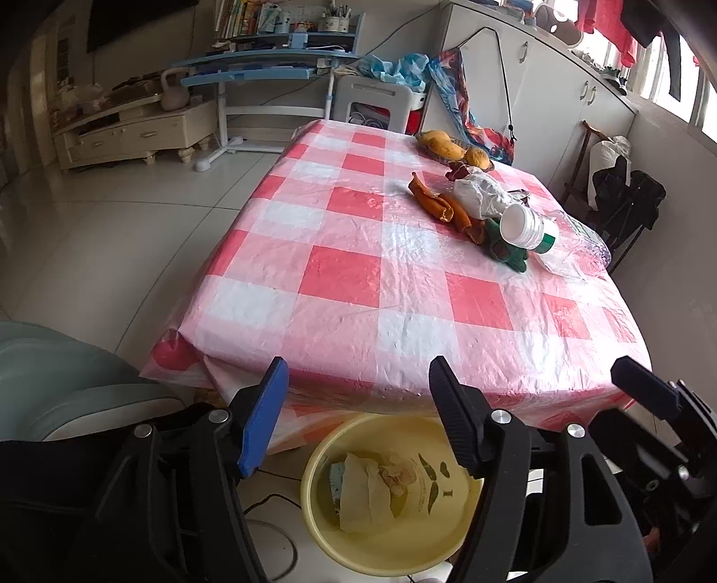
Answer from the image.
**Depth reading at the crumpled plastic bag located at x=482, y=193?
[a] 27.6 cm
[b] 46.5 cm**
[a]

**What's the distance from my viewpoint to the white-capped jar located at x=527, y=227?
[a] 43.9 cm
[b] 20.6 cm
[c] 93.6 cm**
[b]

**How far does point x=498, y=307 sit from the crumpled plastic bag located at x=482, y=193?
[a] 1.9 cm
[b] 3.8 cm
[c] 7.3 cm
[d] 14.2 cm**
[d]

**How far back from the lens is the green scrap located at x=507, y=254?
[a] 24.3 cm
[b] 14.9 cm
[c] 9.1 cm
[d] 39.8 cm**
[a]

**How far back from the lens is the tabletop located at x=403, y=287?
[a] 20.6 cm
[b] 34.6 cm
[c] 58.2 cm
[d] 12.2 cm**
[a]

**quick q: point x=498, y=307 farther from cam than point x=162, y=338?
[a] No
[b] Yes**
[b]

